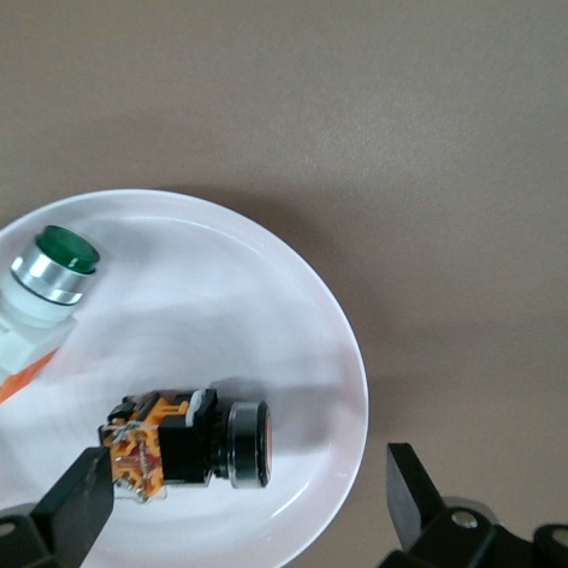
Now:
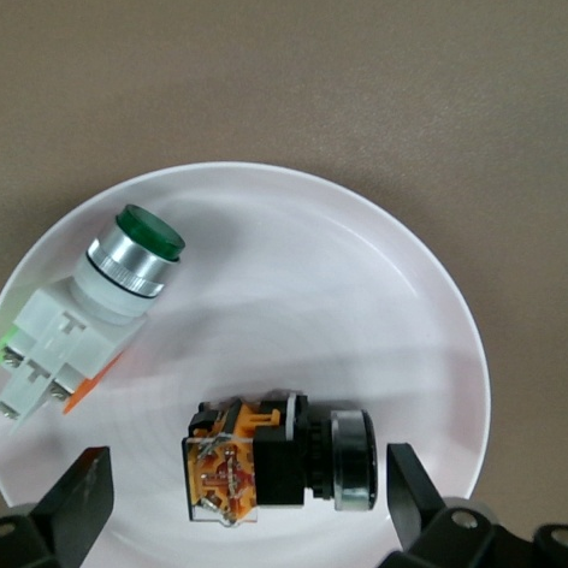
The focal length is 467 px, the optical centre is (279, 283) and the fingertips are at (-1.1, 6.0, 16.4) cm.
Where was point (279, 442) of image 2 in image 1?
[180, 428]
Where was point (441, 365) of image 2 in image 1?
[333, 361]
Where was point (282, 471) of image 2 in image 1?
[184, 453]
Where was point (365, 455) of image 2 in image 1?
[254, 439]
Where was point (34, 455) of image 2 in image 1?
out of view
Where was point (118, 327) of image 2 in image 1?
[40, 331]
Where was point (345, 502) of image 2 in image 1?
[240, 480]
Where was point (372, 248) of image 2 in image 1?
[268, 261]
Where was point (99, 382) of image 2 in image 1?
[33, 378]
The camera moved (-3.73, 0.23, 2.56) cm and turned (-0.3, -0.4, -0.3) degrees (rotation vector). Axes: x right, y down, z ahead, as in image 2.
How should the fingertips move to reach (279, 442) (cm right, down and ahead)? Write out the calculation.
Match in image 1: (180, 428)
Lens distortion: small
With the camera's turn undone = (180, 428) rotated by (0.3, 0.4, 0.3) degrees = (183, 425)
Disparity in x = 183 − 279 = -96 px
Pixels from centre = 183 − 279 = -96 px
Depth = (focal length × move right − pixels from centre × move ahead) ÷ disparity = (467 × (-3.73) − (-96) × 2.56) ÷ (-96) = (-1741.91 − (-245.76)) ÷ (-96) = -1496.15 ÷ (-96) = 15.6 cm
Right of the camera = (x − centre x) × depth ÷ focal length = (279 − 279) × 15.6 ÷ 467 = 0.0 cm
Down from the camera = (y − centre y) × depth ÷ focal length = (442 − 283) × 15.6 ÷ 467 = 5.3 cm
Offset = (right, down, depth) − fingertips = (0.0, 5.3, 15.6) − (-1.1, 6.0, 16.4) = (1.1, -0.7, -0.8) cm
Between the fingers? yes
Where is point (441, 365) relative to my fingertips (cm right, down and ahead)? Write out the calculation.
Match in image 1: (333, 361)
Lens distortion: small
With the camera's turn undone = (333, 361) rotated by (0.3, 0.4, 0.3) degrees = (336, 359)
Disparity in x = 336 − 441 = -105 px
Pixels from centre = 336 − 279 = 57 px
Depth = (focal length × move right − pixels from centre × move ahead) ÷ disparity = (467 × (-3.73) − 57 × 2.56) ÷ (-105) = (-1741.91 − 145.92) ÷ (-105) = -1887.83 ÷ (-105) = 18.0 cm
Right of the camera = (x − centre x) × depth ÷ focal length = (441 − 279) × 18.0 ÷ 467 = 6.2 cm
Down from the camera = (y − centre y) × depth ÷ focal length = (365 − 283) × 18.0 ÷ 467 = 3.2 cm
Offset = (right, down, depth) − fingertips = (6.2, 3.2, 18.0) − (-1.1, 6.0, 16.4) = (7.3, -2.8, 1.6) cm
Between the fingers? no
